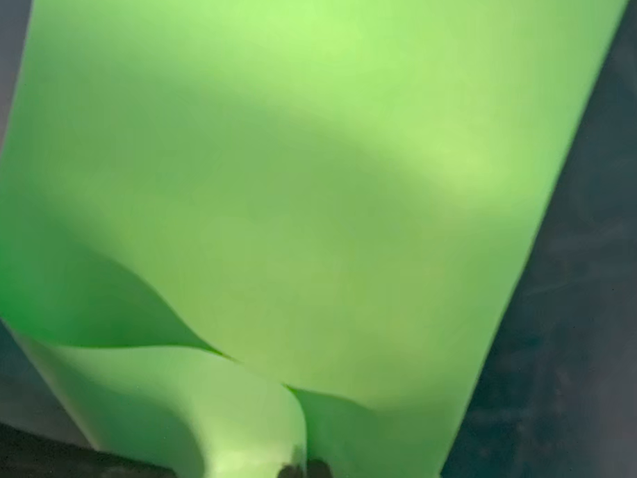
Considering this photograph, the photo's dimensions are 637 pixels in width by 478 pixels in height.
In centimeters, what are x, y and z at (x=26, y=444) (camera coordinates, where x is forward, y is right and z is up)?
(7.5, -4.9, -3.2)

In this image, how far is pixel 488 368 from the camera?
0.086 metres

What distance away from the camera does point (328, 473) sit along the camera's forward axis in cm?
8.8

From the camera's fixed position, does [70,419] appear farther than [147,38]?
Yes

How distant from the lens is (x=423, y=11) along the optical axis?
7.6 centimetres

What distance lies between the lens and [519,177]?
0.079m

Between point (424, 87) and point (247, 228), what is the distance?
39mm

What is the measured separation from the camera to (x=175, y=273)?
93 millimetres

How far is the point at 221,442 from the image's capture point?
95 millimetres

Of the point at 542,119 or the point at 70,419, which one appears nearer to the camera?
the point at 542,119

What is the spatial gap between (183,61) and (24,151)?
0.134 ft

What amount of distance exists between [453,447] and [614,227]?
0.150 ft

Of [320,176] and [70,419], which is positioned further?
[70,419]

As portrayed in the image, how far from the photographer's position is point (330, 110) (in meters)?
0.082

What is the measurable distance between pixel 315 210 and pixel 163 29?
43 mm

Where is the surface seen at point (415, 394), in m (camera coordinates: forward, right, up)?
(0.088, 0.017, -0.027)

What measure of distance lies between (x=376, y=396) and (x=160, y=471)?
46 millimetres

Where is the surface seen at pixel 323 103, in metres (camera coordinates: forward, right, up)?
(0.082, 0.001, 0.022)

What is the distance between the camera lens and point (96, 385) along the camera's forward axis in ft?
0.327

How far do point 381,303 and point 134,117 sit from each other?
5.8cm

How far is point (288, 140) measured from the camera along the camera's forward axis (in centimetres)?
8.4
